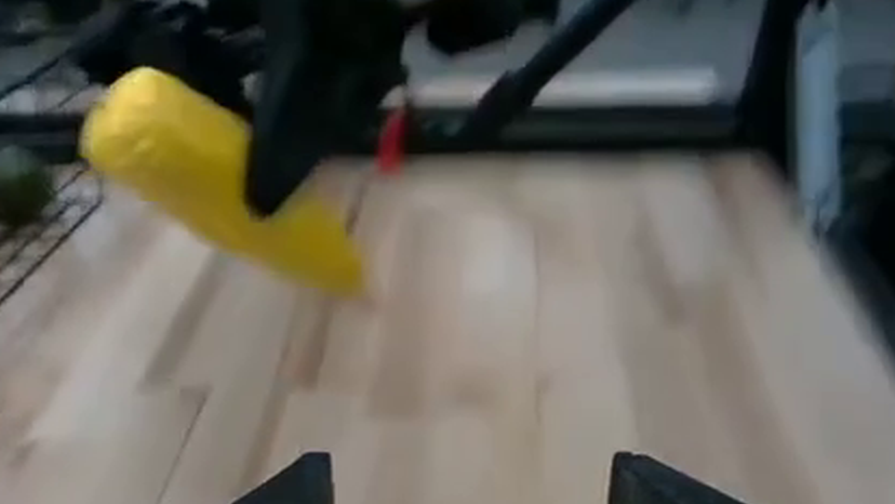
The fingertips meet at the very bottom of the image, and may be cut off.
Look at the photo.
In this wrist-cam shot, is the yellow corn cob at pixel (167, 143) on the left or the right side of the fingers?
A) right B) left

B

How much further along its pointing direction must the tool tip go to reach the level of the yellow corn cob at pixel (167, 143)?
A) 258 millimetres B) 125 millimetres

B

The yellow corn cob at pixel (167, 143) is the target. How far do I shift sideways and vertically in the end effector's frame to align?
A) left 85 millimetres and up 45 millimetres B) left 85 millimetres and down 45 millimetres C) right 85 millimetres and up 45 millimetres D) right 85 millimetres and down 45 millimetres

A

